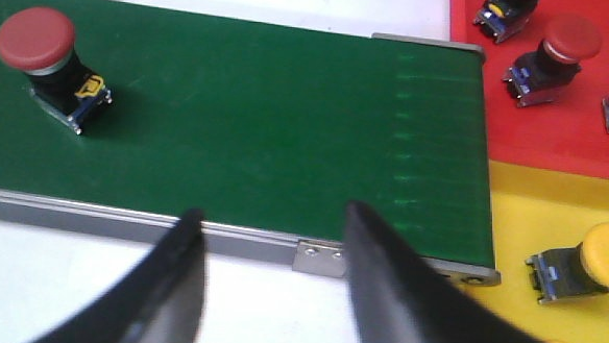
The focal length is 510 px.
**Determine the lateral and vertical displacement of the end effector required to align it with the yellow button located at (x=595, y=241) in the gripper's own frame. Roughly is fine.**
right 17 cm, then down 10 cm

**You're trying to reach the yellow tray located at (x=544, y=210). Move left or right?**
right

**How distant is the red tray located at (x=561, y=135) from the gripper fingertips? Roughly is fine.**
around 36 cm

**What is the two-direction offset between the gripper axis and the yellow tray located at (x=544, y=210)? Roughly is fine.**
right 19 cm, then down 13 cm

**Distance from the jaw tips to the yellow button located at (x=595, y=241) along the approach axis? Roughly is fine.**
around 14 cm

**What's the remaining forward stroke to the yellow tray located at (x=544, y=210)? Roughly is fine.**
around 22 cm

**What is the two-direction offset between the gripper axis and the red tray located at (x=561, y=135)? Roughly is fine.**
right 22 cm, then down 9 cm

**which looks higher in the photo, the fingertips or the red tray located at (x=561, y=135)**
the red tray located at (x=561, y=135)

